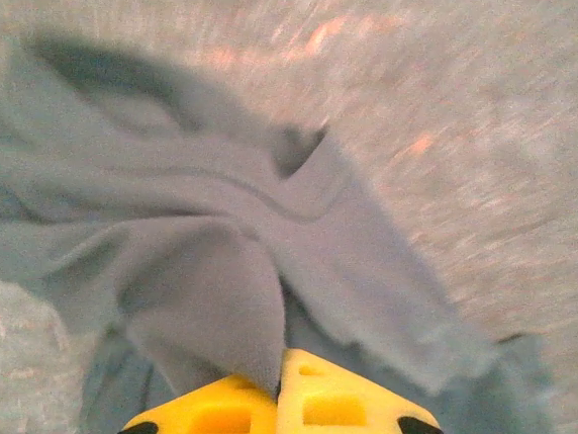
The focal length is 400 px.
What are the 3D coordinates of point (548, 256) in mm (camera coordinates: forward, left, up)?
(345, -221, -34)

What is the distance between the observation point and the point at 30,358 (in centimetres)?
21.7

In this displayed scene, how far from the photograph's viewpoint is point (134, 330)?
0.742ft

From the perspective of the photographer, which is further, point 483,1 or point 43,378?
point 483,1

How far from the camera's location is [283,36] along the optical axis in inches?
11.40

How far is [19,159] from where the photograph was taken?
0.218 metres

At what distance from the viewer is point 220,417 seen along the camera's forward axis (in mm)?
68

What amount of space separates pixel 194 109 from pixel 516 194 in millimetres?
272

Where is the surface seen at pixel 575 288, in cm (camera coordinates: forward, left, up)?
(35.0, -24.8, -6.2)

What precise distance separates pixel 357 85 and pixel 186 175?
0.147 m

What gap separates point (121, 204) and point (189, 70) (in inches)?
4.00

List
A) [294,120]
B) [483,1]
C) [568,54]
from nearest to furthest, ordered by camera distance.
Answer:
[294,120] < [483,1] < [568,54]

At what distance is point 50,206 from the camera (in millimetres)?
225

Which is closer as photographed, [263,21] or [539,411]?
[263,21]

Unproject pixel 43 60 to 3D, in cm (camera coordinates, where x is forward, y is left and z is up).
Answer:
(23.6, 14.9, 9.5)

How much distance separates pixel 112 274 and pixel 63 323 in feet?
0.132

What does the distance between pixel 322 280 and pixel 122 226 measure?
134mm

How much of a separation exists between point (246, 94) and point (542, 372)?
32.3 centimetres

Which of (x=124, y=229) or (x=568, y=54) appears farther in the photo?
(x=568, y=54)

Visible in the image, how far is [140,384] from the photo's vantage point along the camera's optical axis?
0.230 metres

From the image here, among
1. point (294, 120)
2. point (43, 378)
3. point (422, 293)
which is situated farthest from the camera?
point (422, 293)

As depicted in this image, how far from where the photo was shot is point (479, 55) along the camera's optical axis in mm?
346

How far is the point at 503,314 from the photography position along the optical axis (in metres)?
0.323
